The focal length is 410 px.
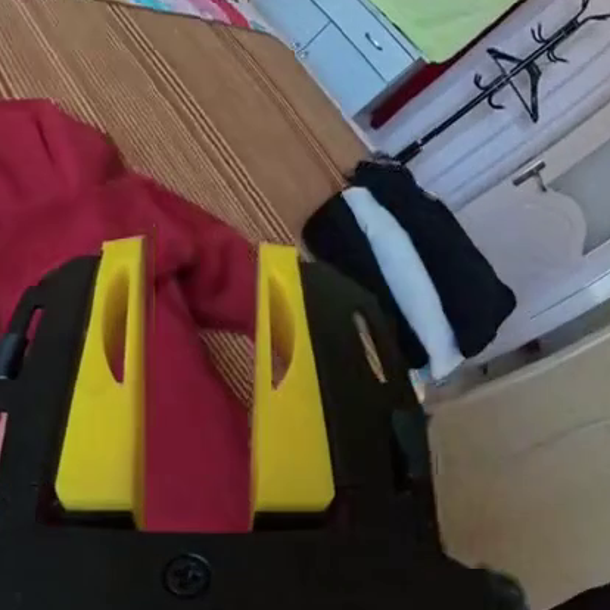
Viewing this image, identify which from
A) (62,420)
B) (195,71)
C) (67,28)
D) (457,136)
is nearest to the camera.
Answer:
(62,420)

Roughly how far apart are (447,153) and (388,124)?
403 mm

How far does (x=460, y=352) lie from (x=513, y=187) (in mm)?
1882

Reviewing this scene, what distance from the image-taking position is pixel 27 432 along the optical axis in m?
0.063

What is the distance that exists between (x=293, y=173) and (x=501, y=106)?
195.8cm

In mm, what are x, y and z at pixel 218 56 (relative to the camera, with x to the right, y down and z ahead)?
(-161, -516, 756)

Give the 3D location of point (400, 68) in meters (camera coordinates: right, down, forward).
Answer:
(0.519, -1.127, 1.843)

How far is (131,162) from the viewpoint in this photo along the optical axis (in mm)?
445

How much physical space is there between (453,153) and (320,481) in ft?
8.415

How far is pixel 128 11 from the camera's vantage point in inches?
23.44

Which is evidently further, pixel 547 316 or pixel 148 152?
pixel 547 316

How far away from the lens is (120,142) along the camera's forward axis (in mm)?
441

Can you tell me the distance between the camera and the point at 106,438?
0.221 ft

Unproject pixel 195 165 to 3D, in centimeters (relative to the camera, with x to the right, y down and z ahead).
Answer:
(-14.7, -19.1, 53.5)

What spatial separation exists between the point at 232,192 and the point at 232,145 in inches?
4.53

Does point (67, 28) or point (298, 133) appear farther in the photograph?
point (298, 133)

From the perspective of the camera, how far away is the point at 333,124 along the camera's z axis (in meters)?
1.035

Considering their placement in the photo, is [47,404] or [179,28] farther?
[179,28]

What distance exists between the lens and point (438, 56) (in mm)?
1910

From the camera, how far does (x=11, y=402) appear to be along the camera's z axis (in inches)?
2.59

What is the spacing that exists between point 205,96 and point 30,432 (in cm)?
70.4

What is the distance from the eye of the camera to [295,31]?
192.8 cm

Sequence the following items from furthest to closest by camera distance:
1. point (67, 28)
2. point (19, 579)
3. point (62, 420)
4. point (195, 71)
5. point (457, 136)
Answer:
point (457, 136) → point (195, 71) → point (67, 28) → point (62, 420) → point (19, 579)
